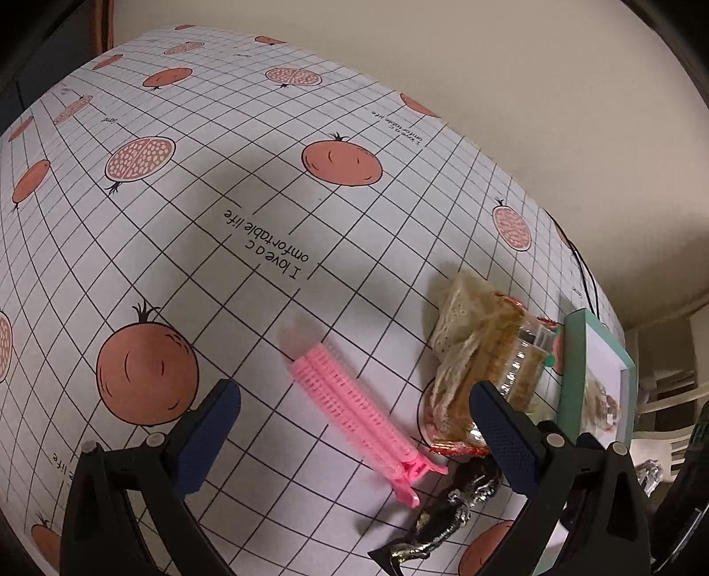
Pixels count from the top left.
Q1. Give me the range from the camera to the point at column 347, row 381.
A: 9.1 centimetres
B: 13.0 centimetres
C: 4.4 centimetres
D: 6.3 centimetres
A1. B

Q2. For this image, is the camera closer to the point at column 457, row 440 or not, when compared with the point at column 544, row 235?
A: No
B: Yes
A2. B

Q3. Straight-line distance, the point at column 411, row 424 to the point at column 417, row 126?
A: 63.0 centimetres
B: 31.3 centimetres
C: 15.6 centimetres
A3. B

Q4. Judging by depth only, is the point at column 411, row 424 nearer to the viewer than the point at column 522, row 235?
A: Yes
B: No
A4. A

Q5. Is the point at column 417, row 126 nearer than 12 centimetres to the camera or not?
A: No
B: Yes
A5. A

Q6. Where along the depth axis is the point at column 183, row 299, counting from the camera?
A: 13.6 centimetres
B: 26.0 centimetres
A6. A

